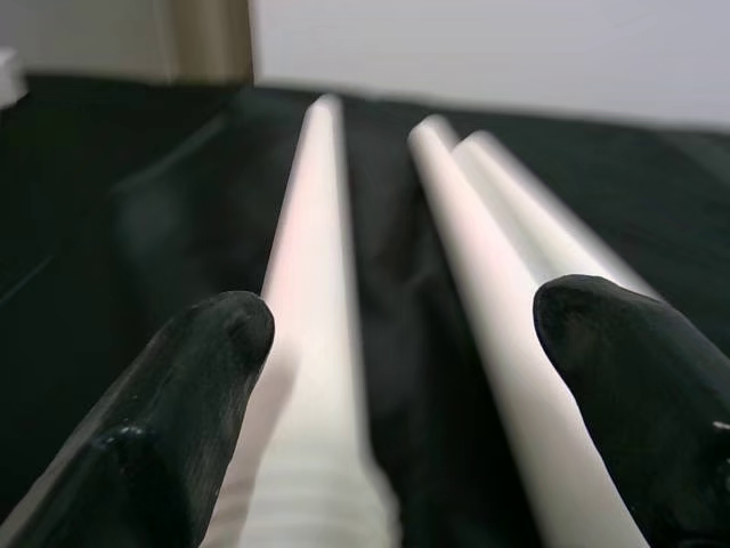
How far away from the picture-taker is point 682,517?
0.200 feet

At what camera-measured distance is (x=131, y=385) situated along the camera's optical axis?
0.211ft

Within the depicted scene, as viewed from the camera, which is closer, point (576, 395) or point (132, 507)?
point (132, 507)

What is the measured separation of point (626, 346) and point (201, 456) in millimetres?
65

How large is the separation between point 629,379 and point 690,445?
11mm

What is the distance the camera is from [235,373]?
0.081 metres

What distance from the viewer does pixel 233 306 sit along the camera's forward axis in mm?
86

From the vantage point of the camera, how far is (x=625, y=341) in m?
0.070

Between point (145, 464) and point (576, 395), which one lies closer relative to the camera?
point (145, 464)

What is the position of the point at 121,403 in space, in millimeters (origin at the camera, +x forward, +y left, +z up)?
(61, 33, -18)

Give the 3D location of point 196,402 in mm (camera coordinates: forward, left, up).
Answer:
(66, 24, -19)

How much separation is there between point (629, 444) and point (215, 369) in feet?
0.210

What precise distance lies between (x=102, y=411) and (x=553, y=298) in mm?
82

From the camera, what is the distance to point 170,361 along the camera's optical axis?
67 millimetres

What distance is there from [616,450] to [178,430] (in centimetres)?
6.6

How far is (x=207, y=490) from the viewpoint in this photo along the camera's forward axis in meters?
0.069

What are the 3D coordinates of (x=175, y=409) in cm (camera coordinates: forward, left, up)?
(6.1, 2.5, -1.9)

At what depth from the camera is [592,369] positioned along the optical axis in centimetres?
7.7

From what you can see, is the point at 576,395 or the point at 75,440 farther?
the point at 576,395

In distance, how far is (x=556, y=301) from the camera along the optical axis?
0.094 m

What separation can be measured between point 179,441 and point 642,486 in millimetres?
66
